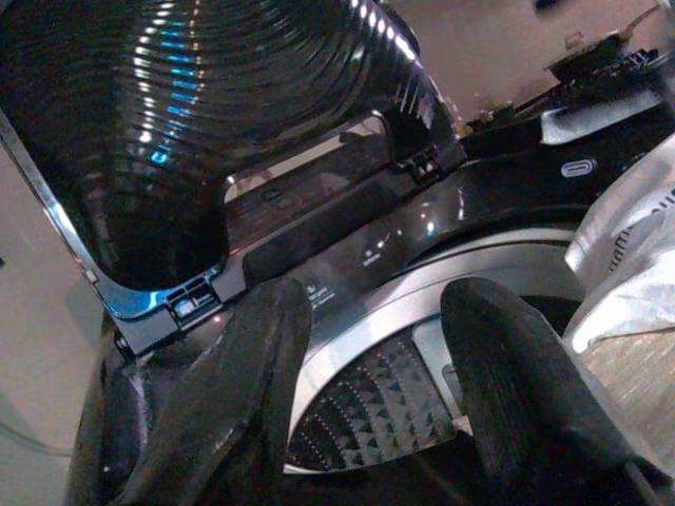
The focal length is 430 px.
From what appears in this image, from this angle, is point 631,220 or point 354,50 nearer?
point 631,220

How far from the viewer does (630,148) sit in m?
0.400

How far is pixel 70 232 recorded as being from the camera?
0.398 meters

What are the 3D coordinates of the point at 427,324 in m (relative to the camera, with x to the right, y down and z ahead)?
(0.135, 0.107, 0.668)

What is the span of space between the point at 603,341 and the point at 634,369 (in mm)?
36

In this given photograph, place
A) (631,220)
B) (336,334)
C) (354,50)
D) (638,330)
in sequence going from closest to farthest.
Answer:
1. (638,330)
2. (631,220)
3. (354,50)
4. (336,334)

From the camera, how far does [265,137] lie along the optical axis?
44.1 centimetres

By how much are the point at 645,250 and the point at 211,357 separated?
248mm

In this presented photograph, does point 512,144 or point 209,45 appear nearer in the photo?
point 209,45

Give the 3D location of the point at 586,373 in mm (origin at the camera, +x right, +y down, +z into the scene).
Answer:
(37, 18, 65)

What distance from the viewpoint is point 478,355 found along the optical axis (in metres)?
0.087

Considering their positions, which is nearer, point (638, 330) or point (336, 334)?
point (638, 330)

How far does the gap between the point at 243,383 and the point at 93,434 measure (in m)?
0.281

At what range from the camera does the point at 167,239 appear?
413mm

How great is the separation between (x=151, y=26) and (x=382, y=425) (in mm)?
620

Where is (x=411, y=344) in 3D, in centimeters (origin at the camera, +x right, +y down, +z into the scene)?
(11.4, 14.2, 68.7)

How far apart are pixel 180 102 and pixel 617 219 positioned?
394 mm

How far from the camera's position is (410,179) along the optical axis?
1.857ft

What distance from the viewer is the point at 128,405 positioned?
32.0cm

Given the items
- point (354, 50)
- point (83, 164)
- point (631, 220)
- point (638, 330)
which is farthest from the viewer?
point (354, 50)

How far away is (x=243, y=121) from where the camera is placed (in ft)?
1.410

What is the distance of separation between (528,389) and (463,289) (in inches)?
1.28

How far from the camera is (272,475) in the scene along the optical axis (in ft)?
0.235
